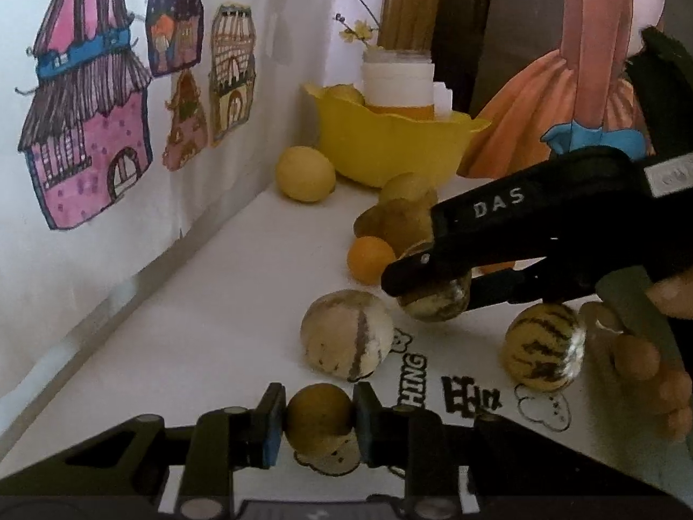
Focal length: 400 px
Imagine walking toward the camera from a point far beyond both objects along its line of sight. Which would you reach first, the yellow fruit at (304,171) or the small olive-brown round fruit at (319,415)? the yellow fruit
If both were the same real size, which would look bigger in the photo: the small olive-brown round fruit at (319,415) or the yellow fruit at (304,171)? the small olive-brown round fruit
